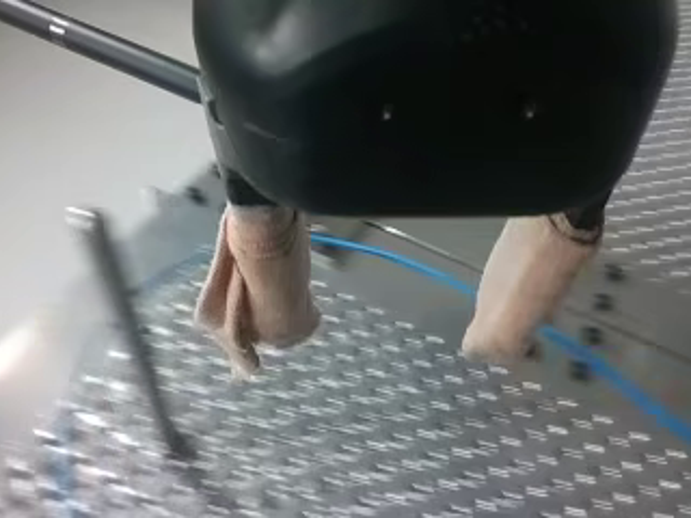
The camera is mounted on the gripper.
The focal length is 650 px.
(1) Roughly how much farther back than the thin post located at (128,324) is the surface at (163,128), in centimeters? Roughly is fine. Leave out the unit.
Solution: 26
(2) The surface at (275,374) vs the surface at (134,70), which is nearer the lens?
Solution: surface at (275,374)
(3) Quick one: depth of the surface at (679,186), in centimeters? Roughly is fine. Leave out the unit.
Solution: 50
